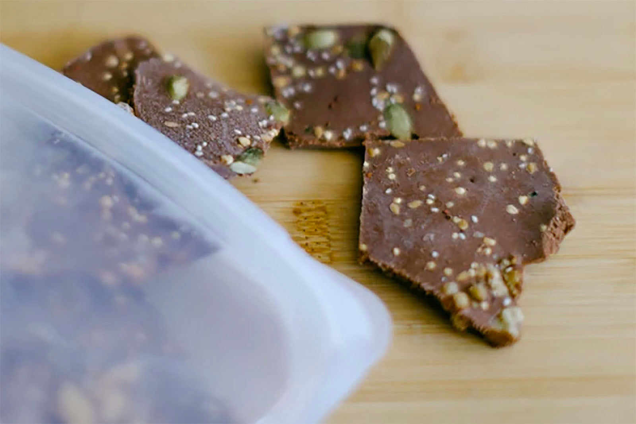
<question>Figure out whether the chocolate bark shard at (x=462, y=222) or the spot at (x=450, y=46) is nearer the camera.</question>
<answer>the chocolate bark shard at (x=462, y=222)</answer>
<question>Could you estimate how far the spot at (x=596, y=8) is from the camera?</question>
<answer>0.325 meters</answer>
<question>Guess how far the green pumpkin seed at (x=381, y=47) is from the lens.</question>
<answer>0.301 meters</answer>
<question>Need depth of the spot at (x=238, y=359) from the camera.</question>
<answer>0.234 meters</answer>
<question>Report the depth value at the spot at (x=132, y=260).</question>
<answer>0.241 meters</answer>
